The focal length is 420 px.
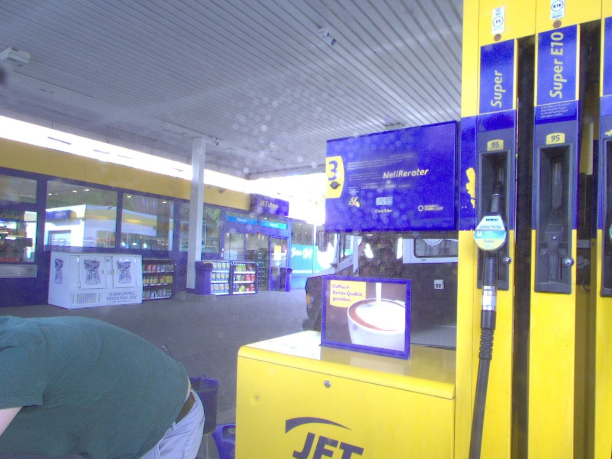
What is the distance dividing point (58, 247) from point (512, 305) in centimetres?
987

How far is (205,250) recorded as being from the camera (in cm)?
1424

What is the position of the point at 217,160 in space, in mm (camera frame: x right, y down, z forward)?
(-3219, -2386, 15697)

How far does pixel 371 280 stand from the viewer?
6019 mm

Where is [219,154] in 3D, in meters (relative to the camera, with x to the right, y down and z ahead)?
(-2.96, -2.44, 14.78)

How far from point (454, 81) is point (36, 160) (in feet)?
35.4

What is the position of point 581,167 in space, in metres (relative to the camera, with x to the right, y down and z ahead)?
(0.86, -0.18, 1.31)

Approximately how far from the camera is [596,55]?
3.41 feet

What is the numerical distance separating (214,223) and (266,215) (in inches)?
213

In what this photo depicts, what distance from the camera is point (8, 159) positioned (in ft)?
30.6

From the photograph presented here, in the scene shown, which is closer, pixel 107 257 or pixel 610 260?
pixel 610 260

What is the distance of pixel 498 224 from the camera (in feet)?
3.68

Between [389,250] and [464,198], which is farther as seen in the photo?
[389,250]

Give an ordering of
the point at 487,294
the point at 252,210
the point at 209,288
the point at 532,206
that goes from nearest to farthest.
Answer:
the point at 532,206 < the point at 487,294 < the point at 209,288 < the point at 252,210

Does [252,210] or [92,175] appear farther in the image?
[252,210]

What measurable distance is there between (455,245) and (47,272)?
10900mm

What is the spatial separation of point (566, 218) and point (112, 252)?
37.9 ft

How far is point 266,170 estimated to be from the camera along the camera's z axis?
674 inches

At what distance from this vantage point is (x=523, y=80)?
1.26m

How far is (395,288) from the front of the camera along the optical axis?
588 centimetres

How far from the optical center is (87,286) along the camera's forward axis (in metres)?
9.74

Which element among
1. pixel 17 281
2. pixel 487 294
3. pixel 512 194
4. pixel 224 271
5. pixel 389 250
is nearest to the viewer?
pixel 512 194

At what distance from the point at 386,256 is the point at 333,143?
173 inches
